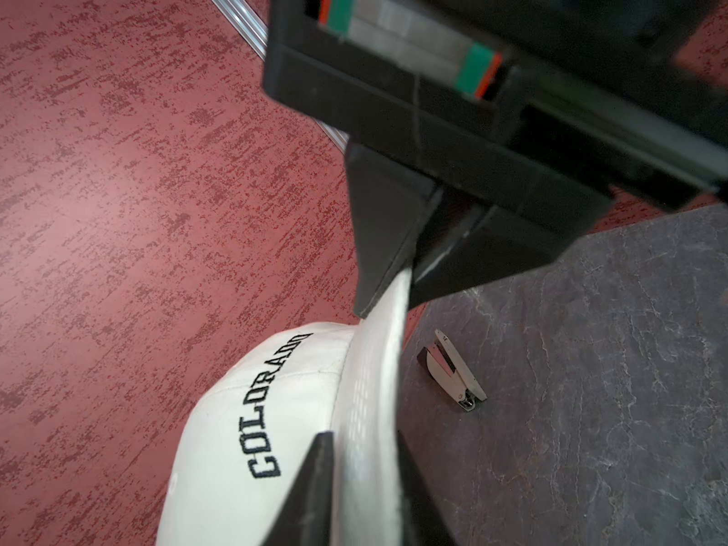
Does pixel <621, 506> sit beyond the 0.2 m mark from the camera? Yep
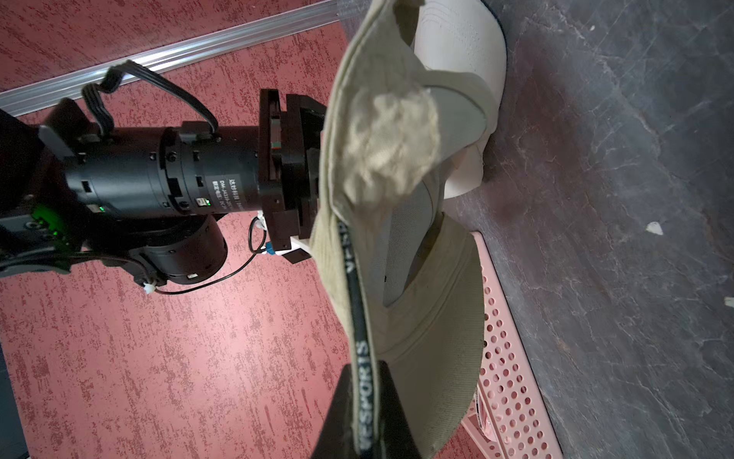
Does pixel <631, 404> sit beyond the 0.11 m mark from the camera? Yep
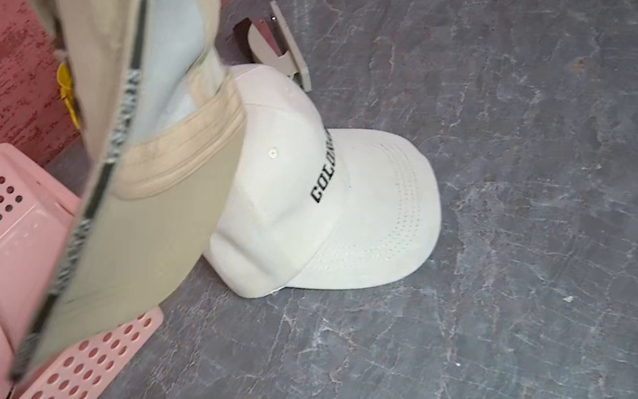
Does pixel <282, 346> sit beyond the 0.2 m mark from the camera? Yep
